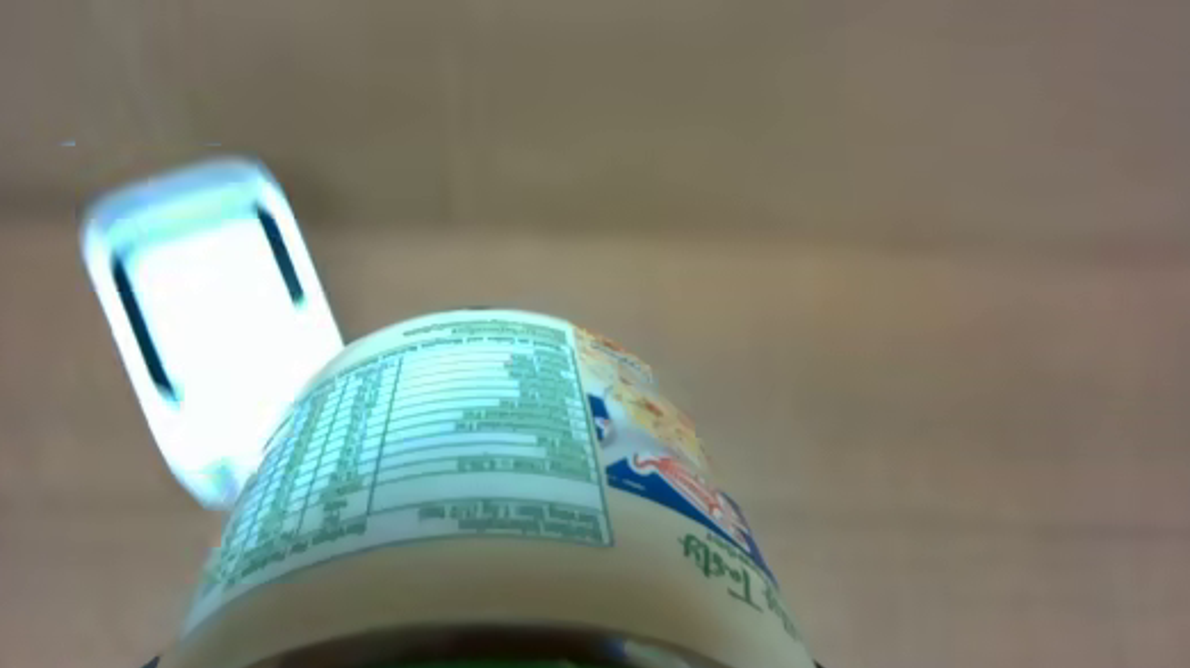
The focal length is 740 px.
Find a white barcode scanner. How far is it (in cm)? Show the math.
Position in the image: (201, 272)
Edge pixels: (127, 366), (320, 291)
Size in the image = √((320 - 127)² + (366 - 291)²) = 207 px
True size ≈ 8.6 cm
Distance = focal length × true size / size in the image = 740 × 8.6 / 207 = 30.7 cm
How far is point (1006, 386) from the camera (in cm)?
39.3
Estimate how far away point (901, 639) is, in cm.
34.5
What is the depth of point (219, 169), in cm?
32.0
